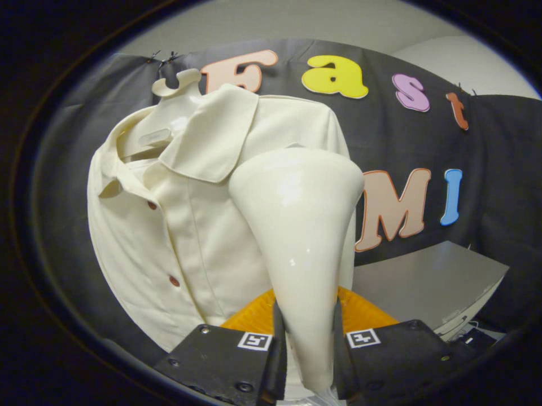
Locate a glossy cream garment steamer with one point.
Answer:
(300, 225)

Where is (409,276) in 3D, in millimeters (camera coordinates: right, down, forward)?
(334, 211, 329)

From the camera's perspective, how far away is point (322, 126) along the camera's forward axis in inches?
6.51

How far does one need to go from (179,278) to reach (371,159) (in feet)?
1.918

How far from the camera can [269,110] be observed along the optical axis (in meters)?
0.167

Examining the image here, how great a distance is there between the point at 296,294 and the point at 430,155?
2.489 feet

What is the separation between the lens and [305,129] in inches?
6.43

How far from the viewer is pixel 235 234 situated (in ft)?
0.526

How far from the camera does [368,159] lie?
50.0cm

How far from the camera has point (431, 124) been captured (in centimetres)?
46.5

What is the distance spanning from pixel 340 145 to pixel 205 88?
55.3cm

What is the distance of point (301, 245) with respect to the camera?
0.100 meters

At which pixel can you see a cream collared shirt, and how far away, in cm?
(170, 225), 16.1 cm

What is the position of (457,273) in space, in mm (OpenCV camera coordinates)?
(468, 211, 254)

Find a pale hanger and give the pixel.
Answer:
(176,107)

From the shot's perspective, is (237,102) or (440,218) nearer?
(237,102)

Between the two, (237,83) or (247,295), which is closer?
(247,295)

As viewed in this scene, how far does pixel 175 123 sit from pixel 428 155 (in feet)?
2.534

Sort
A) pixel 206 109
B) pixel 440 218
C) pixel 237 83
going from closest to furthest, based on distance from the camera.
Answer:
pixel 206 109 → pixel 237 83 → pixel 440 218

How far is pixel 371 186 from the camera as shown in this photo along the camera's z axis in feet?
1.677
